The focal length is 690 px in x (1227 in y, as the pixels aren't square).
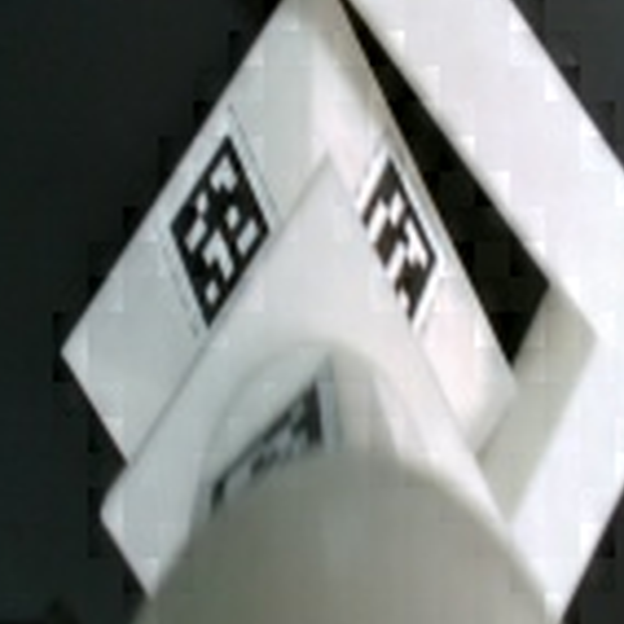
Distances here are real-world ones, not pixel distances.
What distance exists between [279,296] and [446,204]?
7.7cm

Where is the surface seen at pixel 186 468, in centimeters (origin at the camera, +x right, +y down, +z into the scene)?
(-2.2, 1.6, 12.4)

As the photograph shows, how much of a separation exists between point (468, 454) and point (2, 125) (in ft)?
0.404

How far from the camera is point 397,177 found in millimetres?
168

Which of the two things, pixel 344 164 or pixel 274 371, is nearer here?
pixel 274 371

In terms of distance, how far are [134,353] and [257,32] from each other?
5.4 cm

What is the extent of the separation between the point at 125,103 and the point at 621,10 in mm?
129

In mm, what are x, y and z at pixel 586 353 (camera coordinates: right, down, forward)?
(64, 6, 160)

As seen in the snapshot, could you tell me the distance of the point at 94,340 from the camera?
175mm

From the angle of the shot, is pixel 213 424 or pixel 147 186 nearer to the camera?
pixel 213 424

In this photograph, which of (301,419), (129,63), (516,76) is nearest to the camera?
(301,419)

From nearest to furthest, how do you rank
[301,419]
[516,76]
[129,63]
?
1. [301,419]
2. [516,76]
3. [129,63]

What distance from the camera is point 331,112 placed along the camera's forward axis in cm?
16.2

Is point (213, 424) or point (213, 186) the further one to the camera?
point (213, 186)

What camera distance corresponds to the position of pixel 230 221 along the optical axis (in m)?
0.164

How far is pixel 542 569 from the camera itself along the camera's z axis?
0.166 meters

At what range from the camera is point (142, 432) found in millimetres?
173

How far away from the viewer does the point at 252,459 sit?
0.347 feet

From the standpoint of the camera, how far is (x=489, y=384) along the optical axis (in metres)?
0.177

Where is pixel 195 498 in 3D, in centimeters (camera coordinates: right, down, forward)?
(-2.0, 1.8, 12.1)

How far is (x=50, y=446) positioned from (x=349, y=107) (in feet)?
0.311

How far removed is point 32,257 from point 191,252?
44 millimetres

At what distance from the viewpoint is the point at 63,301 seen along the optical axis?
183mm
